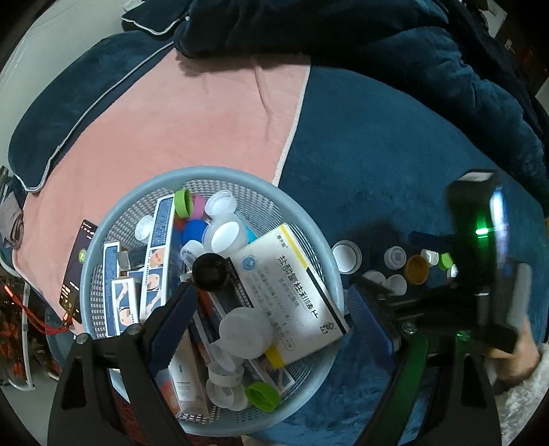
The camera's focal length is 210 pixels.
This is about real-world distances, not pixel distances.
How far does the spot at [267, 239] sit from the spot at [403, 129]?
roughly 14.6 inches

What's the distance from my viewpoint to the spot at [97, 216]?
roughly 9.7 inches

Does the camera see the spot at [282, 394] from a shorter distance than the spot at [400, 88]? Return a boolean.
true

Find the distance between the spot at [403, 129] and the camera.
roughly 12.9 inches

dist the spot at [97, 216] to the spot at [312, 187]?
roughly 13.1 inches

